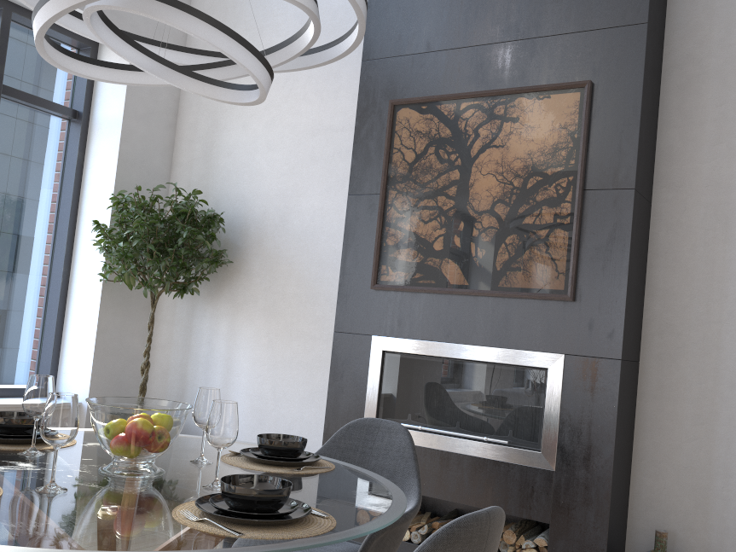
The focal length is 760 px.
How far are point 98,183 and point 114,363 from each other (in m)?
1.19

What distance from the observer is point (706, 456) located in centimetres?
324

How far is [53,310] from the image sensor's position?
501cm

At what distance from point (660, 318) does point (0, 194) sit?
3.93 meters

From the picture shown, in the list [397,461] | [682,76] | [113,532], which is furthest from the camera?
[682,76]

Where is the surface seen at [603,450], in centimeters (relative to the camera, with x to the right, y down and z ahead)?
(99, 74, 317)

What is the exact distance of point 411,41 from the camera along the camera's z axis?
13.0ft

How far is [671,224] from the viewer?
3.44 m

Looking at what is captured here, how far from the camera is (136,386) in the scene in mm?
5118

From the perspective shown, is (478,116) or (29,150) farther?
(29,150)

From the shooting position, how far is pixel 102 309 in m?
4.87

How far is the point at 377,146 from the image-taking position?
399 cm

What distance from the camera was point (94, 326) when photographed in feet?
15.9

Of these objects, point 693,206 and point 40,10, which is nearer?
point 40,10

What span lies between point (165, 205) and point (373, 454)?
103 inches

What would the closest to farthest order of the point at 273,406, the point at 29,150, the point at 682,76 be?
1. the point at 682,76
2. the point at 273,406
3. the point at 29,150

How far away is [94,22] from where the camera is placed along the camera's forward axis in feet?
6.84

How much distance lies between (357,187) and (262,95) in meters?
1.91

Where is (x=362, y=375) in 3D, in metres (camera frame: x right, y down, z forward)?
(-0.03, 0.51, 3.87)

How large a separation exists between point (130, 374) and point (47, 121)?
1.75 m

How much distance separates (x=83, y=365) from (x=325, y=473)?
310 centimetres

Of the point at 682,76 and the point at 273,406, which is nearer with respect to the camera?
the point at 682,76

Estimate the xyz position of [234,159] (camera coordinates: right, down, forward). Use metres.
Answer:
(-0.88, -0.77, 4.99)
